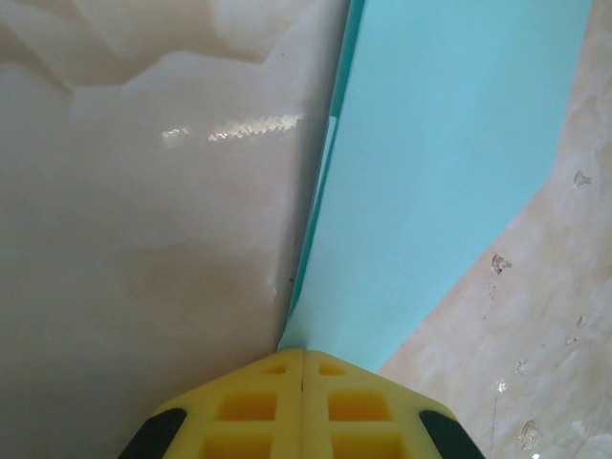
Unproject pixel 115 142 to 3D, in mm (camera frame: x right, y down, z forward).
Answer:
(-32, -16, 65)

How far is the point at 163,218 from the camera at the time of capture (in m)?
0.071

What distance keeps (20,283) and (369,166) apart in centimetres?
7.4

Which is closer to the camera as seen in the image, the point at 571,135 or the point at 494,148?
the point at 494,148

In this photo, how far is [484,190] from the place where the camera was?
0.376ft

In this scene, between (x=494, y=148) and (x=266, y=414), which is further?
(x=494, y=148)

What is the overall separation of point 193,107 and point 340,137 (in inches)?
1.28

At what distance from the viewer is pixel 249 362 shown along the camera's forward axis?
8.7 centimetres

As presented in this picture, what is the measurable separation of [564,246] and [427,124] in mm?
96

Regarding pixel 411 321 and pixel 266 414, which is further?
pixel 411 321

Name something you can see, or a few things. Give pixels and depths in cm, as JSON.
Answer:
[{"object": "paper", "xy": [440, 163], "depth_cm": 10.2}]

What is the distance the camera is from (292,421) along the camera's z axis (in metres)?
0.061

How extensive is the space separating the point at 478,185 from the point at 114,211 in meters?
0.099

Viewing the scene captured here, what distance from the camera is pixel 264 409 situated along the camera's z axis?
7.2 cm

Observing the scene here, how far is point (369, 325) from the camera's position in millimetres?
102

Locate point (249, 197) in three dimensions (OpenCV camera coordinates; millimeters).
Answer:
(-11, -7, 79)

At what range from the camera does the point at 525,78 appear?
0.113 m

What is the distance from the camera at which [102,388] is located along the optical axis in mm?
72
